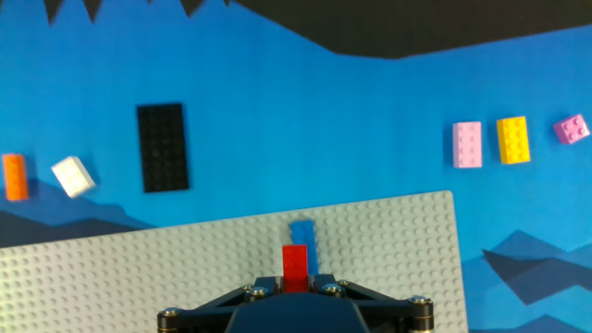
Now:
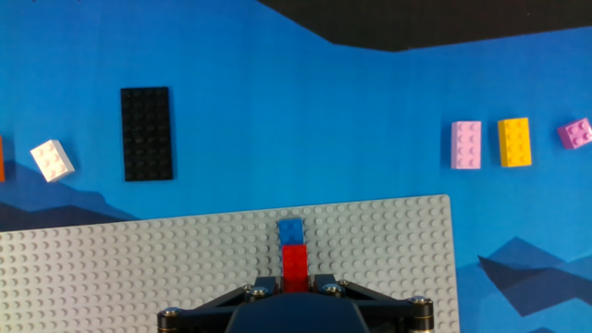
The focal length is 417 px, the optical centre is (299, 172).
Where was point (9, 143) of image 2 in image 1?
[31, 162]
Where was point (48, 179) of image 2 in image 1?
[70, 194]
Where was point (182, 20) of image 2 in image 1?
[191, 37]
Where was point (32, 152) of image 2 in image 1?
[54, 169]
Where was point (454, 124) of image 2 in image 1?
[455, 125]
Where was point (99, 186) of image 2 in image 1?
[119, 199]
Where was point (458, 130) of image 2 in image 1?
[459, 131]
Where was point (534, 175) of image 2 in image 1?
[533, 170]
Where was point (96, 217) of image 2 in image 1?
[116, 228]
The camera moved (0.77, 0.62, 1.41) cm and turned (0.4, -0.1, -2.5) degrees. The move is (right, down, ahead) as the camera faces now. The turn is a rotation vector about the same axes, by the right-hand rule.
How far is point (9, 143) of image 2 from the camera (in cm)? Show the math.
Same point in image 1: (31, 162)
Lens distortion: small
With the camera's turn undone = (31, 162) rotated by (-0.4, 0.1, 2.5) degrees = (33, 153)
Disparity in x = 33 - 9 = 24 px
Pixels from centre = 33 - 299 = -266 px
Depth = (focal length * move right - pixels from centre * move ahead) / disparity = (417 * 0.77 - (-266) * 1.41) / 24 = (321.09 - (-375.06)) / 24 = 696.15 / 24 = 29.0 cm
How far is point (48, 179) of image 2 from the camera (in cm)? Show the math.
Same point in image 1: (70, 194)
Lens distortion: small
With the camera's turn undone = (70, 194) rotated by (-0.4, 0.1, 2.5) degrees = (70, 187)
Disparity in x = 70 - 48 = 22 px
Pixels from centre = 70 - 299 = -229 px
Depth = (focal length * move right - pixels from centre * move ahead) / disparity = (417 * 0.77 - (-229) * 1.41) / 22 = (321.09 - (-322.89)) / 22 = 643.98 / 22 = 29.3 cm
